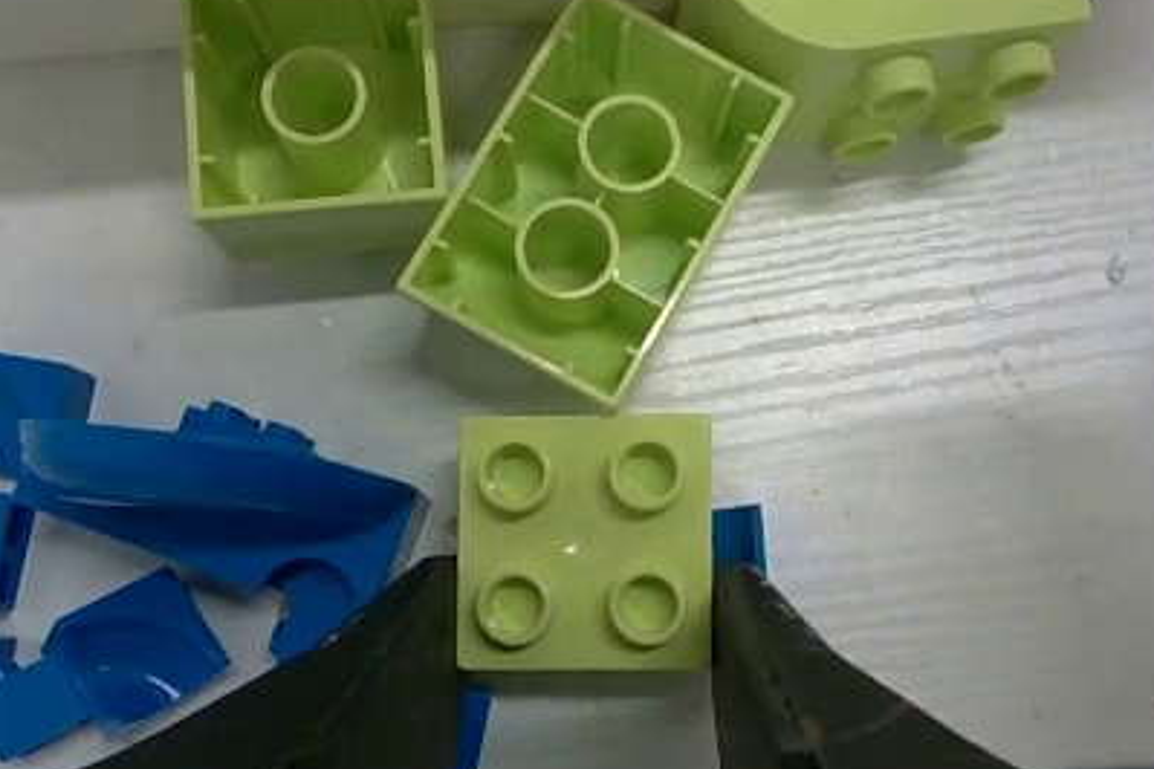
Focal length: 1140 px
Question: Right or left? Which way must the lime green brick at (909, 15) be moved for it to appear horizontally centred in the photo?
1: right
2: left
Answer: 2: left

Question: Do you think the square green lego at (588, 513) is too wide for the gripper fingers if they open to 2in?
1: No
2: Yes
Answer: 1: No

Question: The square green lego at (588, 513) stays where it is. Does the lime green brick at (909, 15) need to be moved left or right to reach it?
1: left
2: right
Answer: 1: left

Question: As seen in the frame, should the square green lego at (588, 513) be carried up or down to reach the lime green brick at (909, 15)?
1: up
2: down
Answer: 1: up

